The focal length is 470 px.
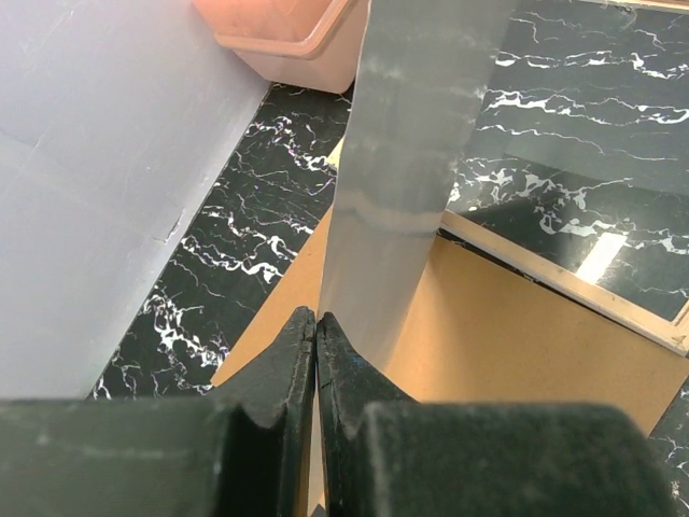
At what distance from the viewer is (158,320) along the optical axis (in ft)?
2.251

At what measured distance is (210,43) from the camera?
2.276 ft

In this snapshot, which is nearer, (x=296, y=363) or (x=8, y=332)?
(x=296, y=363)

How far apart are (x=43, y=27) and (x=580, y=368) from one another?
2.256ft

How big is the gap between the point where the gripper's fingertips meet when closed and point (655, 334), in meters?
0.352

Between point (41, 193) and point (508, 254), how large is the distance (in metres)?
0.579

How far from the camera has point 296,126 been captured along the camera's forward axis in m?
0.705

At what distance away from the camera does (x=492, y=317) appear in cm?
46.2

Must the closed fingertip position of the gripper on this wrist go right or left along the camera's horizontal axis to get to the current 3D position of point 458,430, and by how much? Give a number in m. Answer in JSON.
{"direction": "right", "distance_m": 0.018}

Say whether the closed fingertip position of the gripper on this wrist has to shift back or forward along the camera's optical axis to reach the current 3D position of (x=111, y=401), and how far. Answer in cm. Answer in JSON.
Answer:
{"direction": "back", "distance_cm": 11.6}

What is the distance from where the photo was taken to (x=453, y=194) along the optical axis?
1.757 ft

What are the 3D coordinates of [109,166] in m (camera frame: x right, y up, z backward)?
(-0.334, 0.130, -0.642)

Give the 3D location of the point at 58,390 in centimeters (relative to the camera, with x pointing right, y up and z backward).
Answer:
(-43.6, -20.1, -68.2)

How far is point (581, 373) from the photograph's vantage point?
1.342 ft

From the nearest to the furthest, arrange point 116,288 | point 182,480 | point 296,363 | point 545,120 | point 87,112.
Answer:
1. point 182,480
2. point 296,363
3. point 545,120
4. point 87,112
5. point 116,288

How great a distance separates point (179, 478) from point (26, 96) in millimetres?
671

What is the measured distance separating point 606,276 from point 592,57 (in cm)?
25.5

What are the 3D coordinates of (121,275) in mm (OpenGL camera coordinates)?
(-346, -26, -702)

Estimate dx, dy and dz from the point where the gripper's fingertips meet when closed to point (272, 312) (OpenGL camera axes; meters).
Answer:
(-0.082, -0.050, -0.442)

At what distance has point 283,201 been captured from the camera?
2.155ft

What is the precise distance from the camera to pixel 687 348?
14.52 inches

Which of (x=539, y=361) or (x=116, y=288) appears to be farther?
(x=116, y=288)

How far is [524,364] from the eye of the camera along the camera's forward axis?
0.432 m

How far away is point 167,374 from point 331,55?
49.0 cm

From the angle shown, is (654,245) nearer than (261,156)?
Yes

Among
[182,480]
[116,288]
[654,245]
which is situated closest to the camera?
[182,480]

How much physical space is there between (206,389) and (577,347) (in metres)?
0.435
